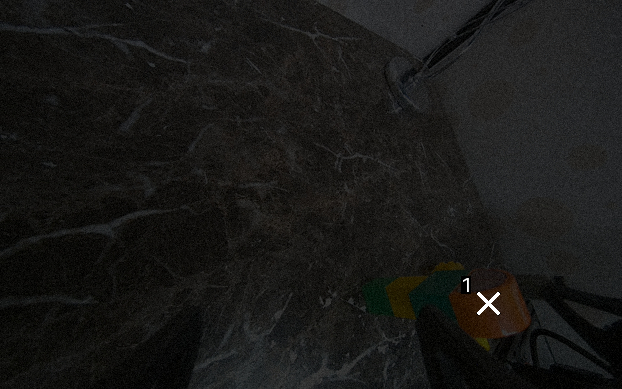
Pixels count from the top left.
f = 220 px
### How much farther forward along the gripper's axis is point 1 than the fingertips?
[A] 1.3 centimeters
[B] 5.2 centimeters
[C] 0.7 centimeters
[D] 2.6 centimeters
B

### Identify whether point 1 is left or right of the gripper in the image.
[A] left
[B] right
B

